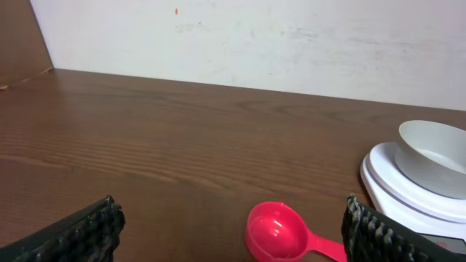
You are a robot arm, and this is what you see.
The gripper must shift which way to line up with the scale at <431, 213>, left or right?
right
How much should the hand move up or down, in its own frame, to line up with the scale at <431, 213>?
down 12.9 cm
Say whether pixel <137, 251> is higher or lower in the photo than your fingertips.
lower
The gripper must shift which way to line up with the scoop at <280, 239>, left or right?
right
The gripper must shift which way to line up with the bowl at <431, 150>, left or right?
right
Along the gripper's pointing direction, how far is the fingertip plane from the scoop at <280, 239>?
10.4 cm
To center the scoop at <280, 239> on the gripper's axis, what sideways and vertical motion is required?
right 5.0 cm, down 14.1 cm
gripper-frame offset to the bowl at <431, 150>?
right 27.4 cm, down 9.4 cm, forward 21.0 cm
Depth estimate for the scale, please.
26.6 cm
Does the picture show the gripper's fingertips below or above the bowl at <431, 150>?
below
